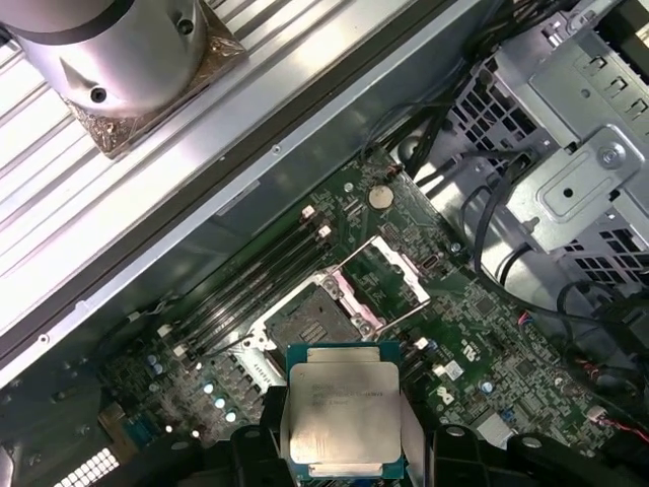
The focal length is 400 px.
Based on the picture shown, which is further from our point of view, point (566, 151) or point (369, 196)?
point (369, 196)

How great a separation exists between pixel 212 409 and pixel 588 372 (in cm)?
30.3

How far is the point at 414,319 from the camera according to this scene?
32.7 cm

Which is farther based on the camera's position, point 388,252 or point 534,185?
point 388,252

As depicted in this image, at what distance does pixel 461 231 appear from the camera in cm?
34.2

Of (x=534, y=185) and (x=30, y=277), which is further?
(x=30, y=277)

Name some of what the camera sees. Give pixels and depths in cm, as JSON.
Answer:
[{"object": "green motherboard", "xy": [487, 355], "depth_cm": 32.4}, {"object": "thin locking lever", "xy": [407, 312], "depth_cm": 32.7}, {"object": "cpu cover", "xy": [399, 271], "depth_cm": 32.8}]

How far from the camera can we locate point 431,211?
33.3 centimetres

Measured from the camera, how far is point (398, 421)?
0.504ft

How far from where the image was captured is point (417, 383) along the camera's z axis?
1.017 feet

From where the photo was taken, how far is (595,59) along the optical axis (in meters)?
0.255

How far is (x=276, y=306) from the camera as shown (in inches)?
12.92

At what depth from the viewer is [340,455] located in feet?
0.502

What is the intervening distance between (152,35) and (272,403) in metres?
0.290

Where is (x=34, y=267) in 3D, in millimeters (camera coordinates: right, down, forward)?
(-260, 17, 361)

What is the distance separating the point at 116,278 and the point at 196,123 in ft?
0.737

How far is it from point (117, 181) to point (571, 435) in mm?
443

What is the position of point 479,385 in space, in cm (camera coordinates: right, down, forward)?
(12.6, 11.0, 32.2)
